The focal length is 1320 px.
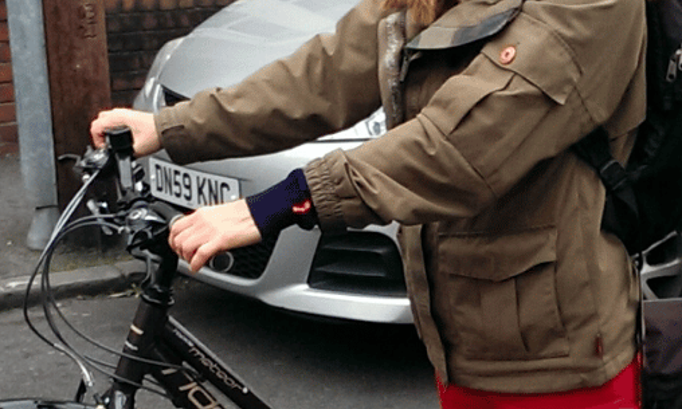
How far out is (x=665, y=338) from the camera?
2.28m

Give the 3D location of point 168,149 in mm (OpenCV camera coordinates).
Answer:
(-301, -96, 2316)

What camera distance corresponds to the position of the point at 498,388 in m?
2.16

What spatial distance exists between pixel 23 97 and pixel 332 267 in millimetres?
1748

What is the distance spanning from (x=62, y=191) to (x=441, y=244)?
331cm

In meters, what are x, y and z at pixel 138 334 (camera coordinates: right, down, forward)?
(-0.34, 0.22, 2.27)

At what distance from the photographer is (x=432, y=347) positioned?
2215mm

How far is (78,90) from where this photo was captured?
16.4ft

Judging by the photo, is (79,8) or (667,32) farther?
(79,8)

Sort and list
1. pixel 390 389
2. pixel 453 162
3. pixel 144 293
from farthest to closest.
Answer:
pixel 390 389 → pixel 144 293 → pixel 453 162

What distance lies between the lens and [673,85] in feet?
6.71

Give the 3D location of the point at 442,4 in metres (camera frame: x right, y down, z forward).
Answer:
(0.17, -0.33, 2.15)

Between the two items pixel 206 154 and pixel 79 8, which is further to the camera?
pixel 79 8

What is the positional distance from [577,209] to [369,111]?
1.53 feet

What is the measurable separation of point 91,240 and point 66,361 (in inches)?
34.7

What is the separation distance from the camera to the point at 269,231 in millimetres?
1912

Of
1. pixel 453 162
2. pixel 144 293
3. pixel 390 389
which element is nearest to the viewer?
pixel 453 162

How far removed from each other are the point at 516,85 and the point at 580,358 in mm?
495

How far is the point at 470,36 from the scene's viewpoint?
77.2 inches

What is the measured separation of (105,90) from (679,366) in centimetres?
324

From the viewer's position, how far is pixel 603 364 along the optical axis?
84.2 inches

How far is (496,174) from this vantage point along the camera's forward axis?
1917mm

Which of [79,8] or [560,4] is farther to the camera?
[79,8]
